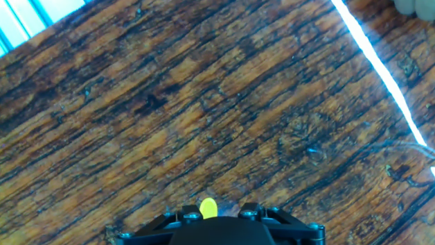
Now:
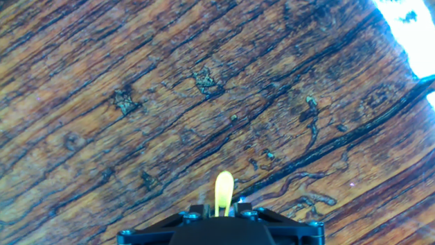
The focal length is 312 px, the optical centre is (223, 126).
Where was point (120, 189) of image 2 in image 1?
out of view
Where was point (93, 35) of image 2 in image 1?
[86, 171]
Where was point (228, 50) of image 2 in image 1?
[222, 183]
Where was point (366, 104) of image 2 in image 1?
[356, 234]
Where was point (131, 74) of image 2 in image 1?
[124, 209]
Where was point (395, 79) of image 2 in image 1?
[382, 209]
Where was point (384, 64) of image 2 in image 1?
[372, 195]
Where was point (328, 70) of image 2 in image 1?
[320, 202]
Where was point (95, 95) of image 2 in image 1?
[85, 231]
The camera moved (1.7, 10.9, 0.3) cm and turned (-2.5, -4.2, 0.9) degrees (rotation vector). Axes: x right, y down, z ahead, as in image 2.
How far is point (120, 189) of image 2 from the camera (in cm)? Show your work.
Same point in image 1: out of view, so can't triangulate
Depth: about 29.3 cm
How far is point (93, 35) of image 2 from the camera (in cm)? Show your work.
Same point in image 1: (86, 171)
Lens distortion: small
Corrected for the turn = (86, 171) rotated by (2.5, 4.2, -0.9) degrees = (114, 158)
Parallax in y = 158 - 35 = 123 px
Pixels from centre = 158 - 126 = 32 px
Depth = (focal length * move down - pixels from centre * move ahead) / parallax = (312 * 10.9 - 32 * 0.3) / 123 = (3400.8 - 9.6) / 123 = 3391.2 / 123 = 27.6 cm
